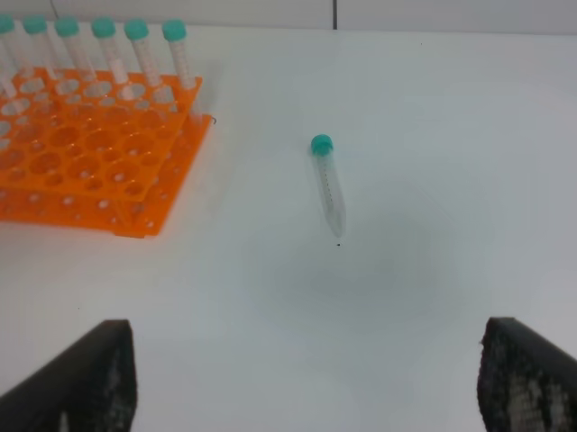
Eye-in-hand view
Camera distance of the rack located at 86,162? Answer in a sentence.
It's 44.4 cm away.
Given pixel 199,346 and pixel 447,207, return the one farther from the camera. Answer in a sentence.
I think pixel 447,207.
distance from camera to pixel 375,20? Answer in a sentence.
The camera is 64.1 cm from pixel 375,20.
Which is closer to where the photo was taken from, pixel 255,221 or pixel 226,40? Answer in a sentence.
Pixel 255,221 is the nearer one.
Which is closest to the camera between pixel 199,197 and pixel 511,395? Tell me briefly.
Pixel 511,395.
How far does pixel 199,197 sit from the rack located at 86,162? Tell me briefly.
10.0 cm or so.
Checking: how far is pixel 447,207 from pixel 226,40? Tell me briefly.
roughly 34.8 cm
